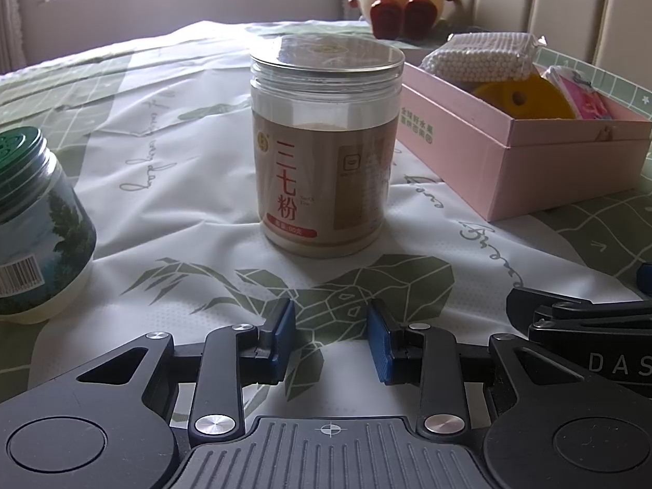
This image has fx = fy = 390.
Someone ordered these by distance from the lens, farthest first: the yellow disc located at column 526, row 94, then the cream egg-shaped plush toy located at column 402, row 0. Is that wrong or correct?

wrong

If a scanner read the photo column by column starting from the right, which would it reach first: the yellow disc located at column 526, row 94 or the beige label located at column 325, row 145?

the yellow disc

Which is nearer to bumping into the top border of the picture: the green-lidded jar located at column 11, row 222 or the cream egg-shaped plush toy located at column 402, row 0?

the cream egg-shaped plush toy

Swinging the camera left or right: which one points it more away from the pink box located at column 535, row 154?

left

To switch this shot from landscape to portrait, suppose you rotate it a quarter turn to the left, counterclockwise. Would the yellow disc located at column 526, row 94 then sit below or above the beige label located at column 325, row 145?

above

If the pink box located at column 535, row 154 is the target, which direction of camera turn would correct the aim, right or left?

right

